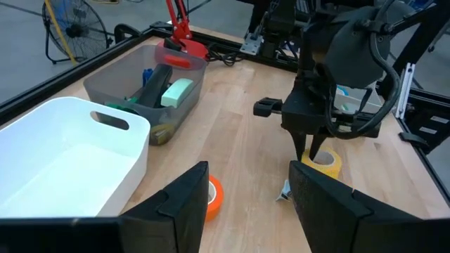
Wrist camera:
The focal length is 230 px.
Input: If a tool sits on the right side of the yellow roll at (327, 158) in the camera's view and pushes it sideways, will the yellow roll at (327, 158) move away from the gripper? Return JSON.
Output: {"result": "no"}
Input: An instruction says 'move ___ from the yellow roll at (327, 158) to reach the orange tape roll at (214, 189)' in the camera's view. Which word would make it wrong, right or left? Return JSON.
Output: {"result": "right"}
